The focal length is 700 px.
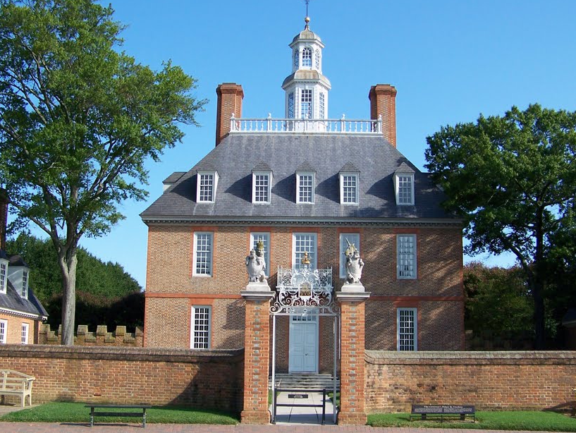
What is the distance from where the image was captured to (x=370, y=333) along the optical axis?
2962cm

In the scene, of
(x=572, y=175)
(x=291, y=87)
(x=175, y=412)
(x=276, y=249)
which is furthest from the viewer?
(x=291, y=87)

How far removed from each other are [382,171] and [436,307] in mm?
6884

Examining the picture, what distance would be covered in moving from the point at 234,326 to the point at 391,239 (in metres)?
7.67

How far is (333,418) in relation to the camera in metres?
18.5

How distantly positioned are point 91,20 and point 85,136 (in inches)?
192

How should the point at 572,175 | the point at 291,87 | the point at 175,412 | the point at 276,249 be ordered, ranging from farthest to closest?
the point at 291,87
the point at 276,249
the point at 572,175
the point at 175,412

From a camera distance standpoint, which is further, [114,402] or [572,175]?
[572,175]

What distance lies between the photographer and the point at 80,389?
19327mm

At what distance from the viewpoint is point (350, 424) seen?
1744 centimetres

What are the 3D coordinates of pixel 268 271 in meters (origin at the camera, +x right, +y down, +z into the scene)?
(-0.84, 2.35, 29.88)

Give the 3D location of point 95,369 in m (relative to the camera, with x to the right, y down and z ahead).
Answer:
(-5.27, 4.18, 19.28)

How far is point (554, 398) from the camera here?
62.1 feet

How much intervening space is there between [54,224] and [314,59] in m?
18.5

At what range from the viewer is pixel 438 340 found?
2949 cm

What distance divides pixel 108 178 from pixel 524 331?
20636 millimetres

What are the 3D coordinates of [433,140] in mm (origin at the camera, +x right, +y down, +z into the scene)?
(6548, -3399, 31557)

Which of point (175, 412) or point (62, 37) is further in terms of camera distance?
point (62, 37)

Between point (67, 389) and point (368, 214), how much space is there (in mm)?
15434

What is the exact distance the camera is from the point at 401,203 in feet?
102

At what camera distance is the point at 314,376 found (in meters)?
27.8

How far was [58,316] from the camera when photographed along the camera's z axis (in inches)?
1566
